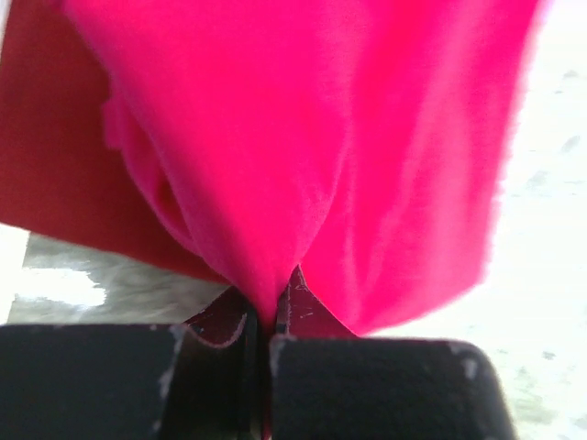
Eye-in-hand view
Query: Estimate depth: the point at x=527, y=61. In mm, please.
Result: Looks like 292 millimeters.
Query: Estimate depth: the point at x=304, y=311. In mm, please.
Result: Looks like 89 millimeters.
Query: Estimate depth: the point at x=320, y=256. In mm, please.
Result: Looks like 210 millimeters.
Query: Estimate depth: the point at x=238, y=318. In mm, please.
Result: Looks like 83 millimeters.
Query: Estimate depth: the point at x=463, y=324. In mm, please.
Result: Looks like 326 millimeters.
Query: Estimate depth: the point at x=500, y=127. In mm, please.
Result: Looks like 248 millimeters.
